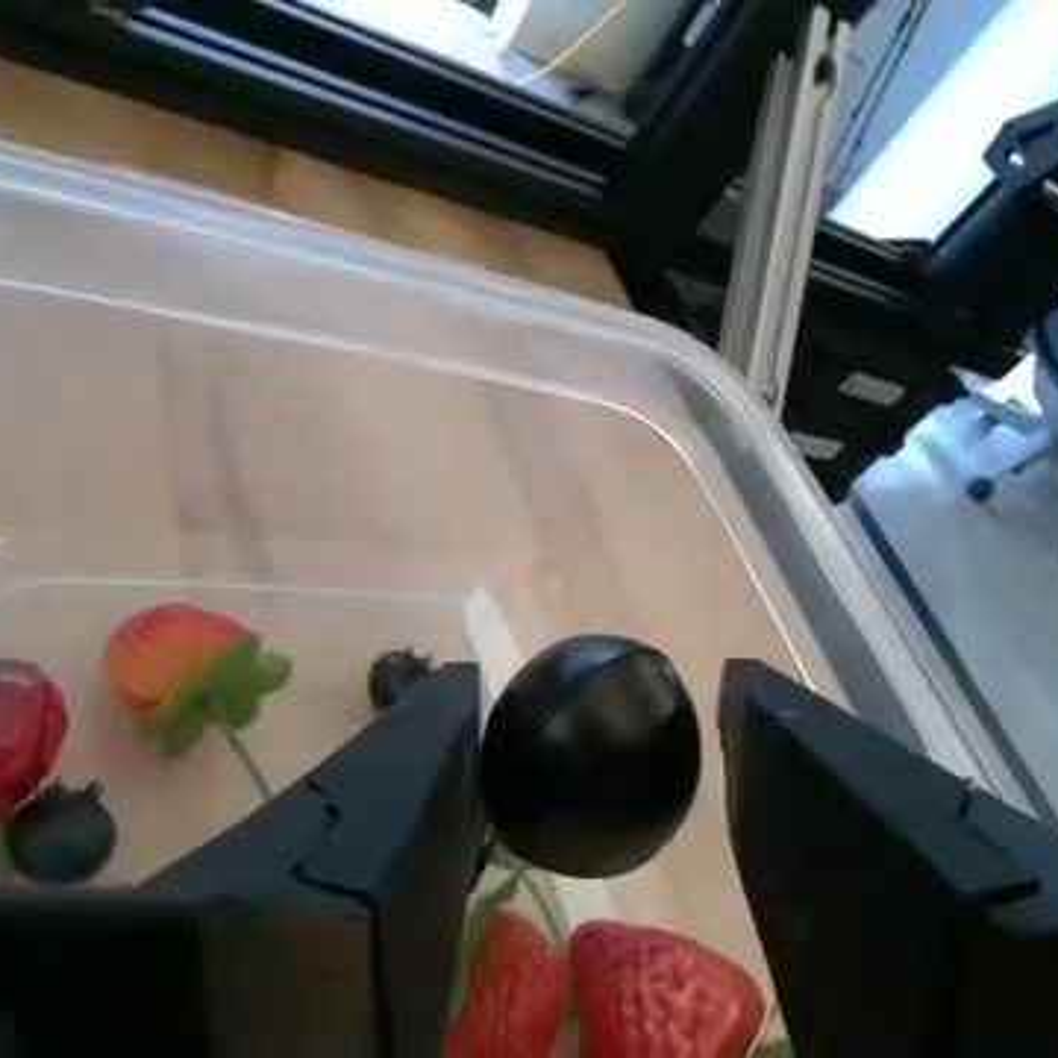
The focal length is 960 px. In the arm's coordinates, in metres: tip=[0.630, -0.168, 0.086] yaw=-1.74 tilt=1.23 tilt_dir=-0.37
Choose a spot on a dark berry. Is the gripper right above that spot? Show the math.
Dark berry: pixel (592, 756)
Where the gripper would land: (325, 964)
Error right in the image: about -0.002 m
Error up in the image: about -0.011 m (measured in the arm's xy plane; from this camera angle, the point appears above the landing spot)
Image right, in the arm's axes = (cos(yaw), sin(yaw)) = (cos(-1.74), sin(-1.74)) = (-0.168, -0.986)
Image up, in the arm's axes = (-sin(yaw), cos(yaw)) = (0.986, -0.168)
Move = error right * image right + error up * image up = -0.002 * (-0.168, -0.986) + (-0.011) * (0.986, -0.168) = (-0.011, 0.004) m
Goal = tip + move = (0.630, -0.168) + (-0.011, 0.004) = (0.619, -0.164) m
Distance to move = sqrt((-0.011)^2 + 0.004^2) = 0.012 m
Lined up (within 0.02 m)? 0.012 < 0.02, so yes
